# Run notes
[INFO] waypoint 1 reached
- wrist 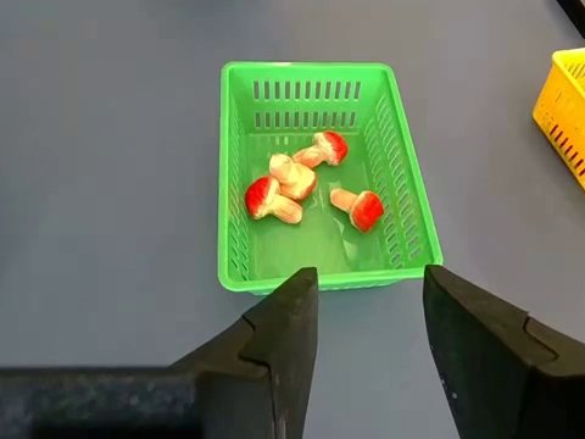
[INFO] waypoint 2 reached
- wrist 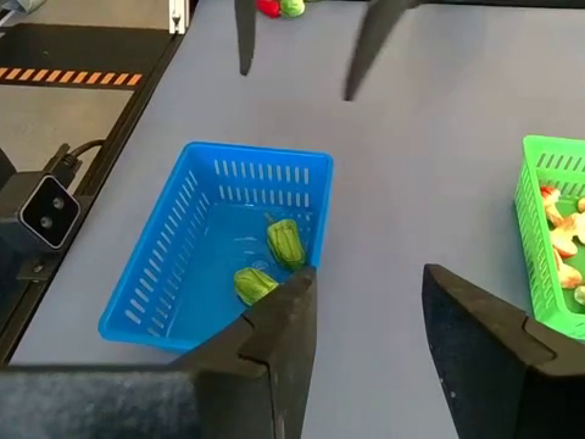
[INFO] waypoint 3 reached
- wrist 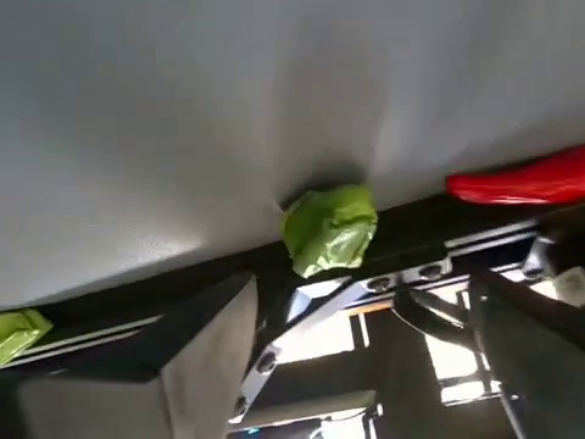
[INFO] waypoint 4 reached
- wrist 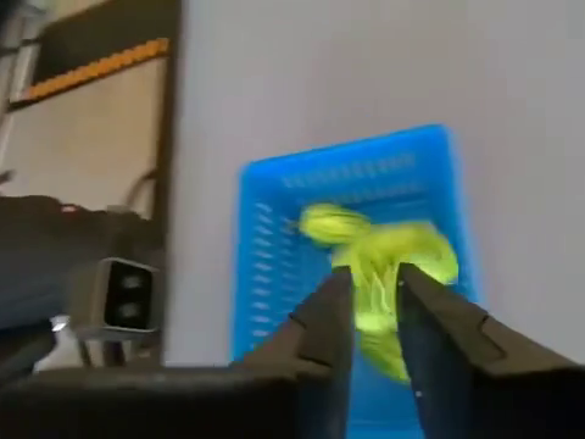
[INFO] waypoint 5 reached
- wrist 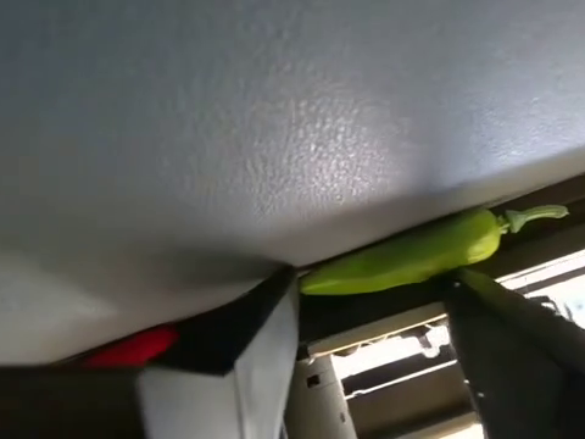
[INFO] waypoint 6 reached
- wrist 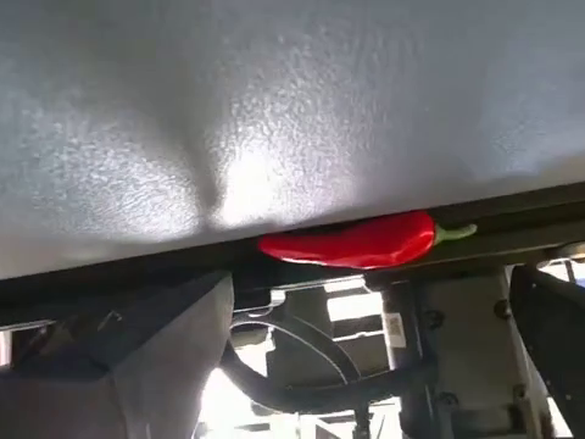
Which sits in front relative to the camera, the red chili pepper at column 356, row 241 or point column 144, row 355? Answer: The closer one is point column 144, row 355.
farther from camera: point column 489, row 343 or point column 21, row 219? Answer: The farther one is point column 489, row 343.
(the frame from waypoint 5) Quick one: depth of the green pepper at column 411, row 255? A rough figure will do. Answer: Looks like 11cm.
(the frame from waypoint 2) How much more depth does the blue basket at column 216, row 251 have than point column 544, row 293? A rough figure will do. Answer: Estimated 8cm.
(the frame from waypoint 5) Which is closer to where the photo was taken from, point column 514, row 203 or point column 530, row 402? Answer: Point column 530, row 402 is closer.
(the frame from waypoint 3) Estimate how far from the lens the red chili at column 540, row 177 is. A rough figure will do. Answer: About 12cm from the camera.
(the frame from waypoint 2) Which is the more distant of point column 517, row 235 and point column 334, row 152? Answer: Point column 334, row 152, by depth.
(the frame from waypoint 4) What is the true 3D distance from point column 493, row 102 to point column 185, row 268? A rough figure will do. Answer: Estimated: 24cm.
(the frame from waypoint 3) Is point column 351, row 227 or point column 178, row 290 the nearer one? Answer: Point column 351, row 227, it seems.
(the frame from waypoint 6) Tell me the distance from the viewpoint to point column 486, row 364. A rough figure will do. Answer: About 12cm from the camera.
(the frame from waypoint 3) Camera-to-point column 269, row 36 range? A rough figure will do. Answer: Point column 269, row 36 sits about 8cm away.
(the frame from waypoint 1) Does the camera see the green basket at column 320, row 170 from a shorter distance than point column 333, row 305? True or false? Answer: false
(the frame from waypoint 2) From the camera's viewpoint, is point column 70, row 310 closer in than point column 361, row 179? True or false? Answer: true
